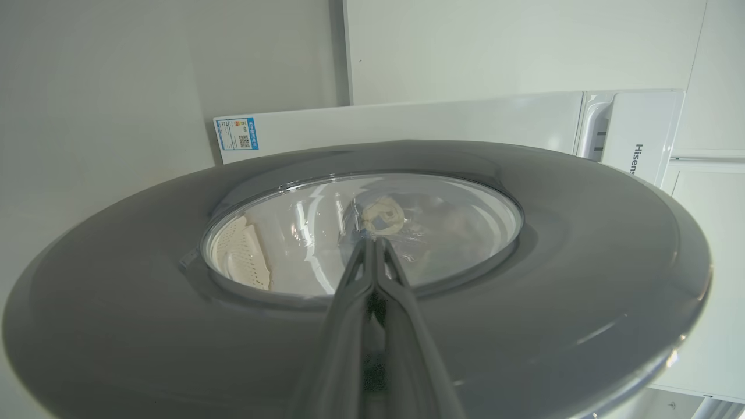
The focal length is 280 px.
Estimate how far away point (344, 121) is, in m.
0.490
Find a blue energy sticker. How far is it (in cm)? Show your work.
Location: (236, 130)
Edge pixels: (236, 119), (238, 149)
Size in the image = √((238 - 236)² + (149 - 119)²) = 30 px
Real size ≈ 6.4 cm
Distance = focal length · real size / size in the image = 280 · 6.4 / 30 = 59.7 cm
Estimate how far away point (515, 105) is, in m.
0.381
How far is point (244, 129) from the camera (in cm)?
58.0
